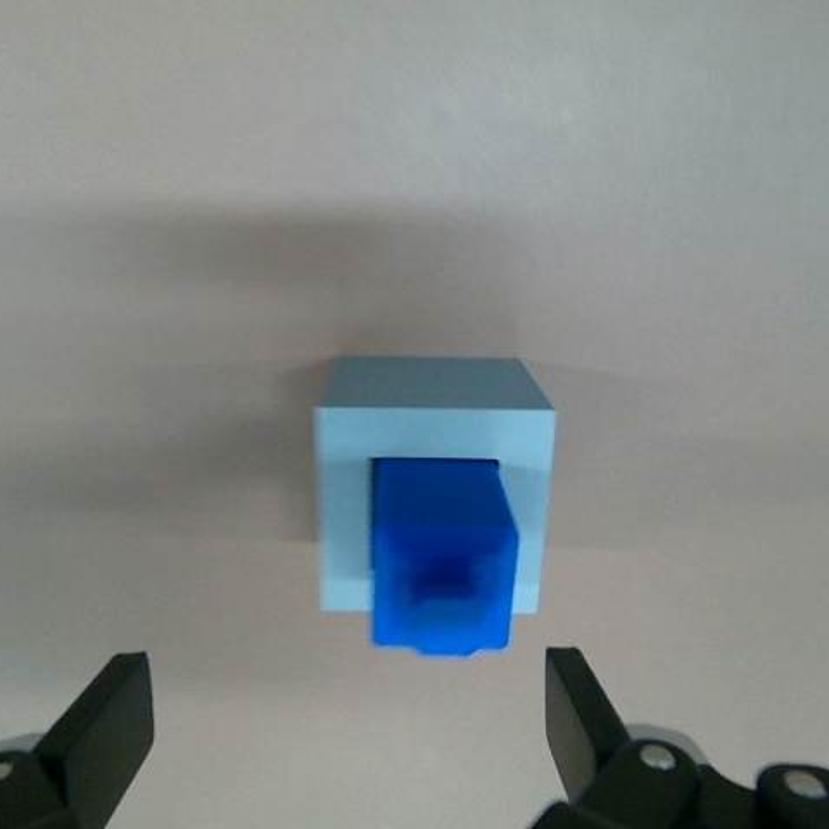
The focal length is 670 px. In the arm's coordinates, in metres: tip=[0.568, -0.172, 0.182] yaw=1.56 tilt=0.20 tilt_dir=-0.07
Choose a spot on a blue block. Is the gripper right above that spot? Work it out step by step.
Blue block: pixel (444, 527)
Where the gripper would land: (370, 503)
Offset right in the picture ~ 0.024 m
Offset up in the picture ~ -0.002 m
Picture right, in the arm's axes = (cos(yaw), sin(yaw)) = (cos(1.56), sin(1.56)) = (0.011, 1.000)
Picture up, in the arm's axes = (-sin(yaw), cos(yaw)) = (-1.000, 0.011)
Move = offset right * picture right + offset up * picture up = 0.024 * (0.011, 1.000) + (-0.002) * (-1.000, 0.011) = (0.002, 0.024) m
New position = tip + move = (0.568, -0.172) + (0.002, 0.024) = (0.570, -0.148) m
Length of the move = sqrt(0.002**2 + 0.024**2) = 0.024 m
Lined up (within 0.02 m)? 0.024 >= 0.02, so no
